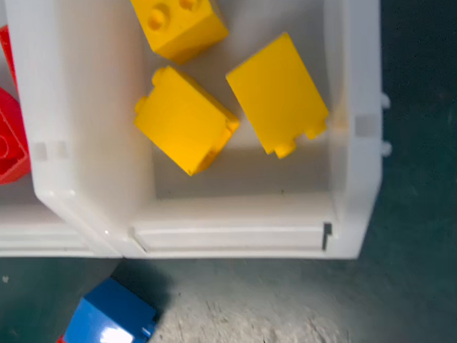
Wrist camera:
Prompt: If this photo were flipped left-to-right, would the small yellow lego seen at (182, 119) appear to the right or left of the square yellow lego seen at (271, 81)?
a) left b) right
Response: b

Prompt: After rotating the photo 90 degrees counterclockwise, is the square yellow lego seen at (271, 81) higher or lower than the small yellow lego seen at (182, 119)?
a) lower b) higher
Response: b

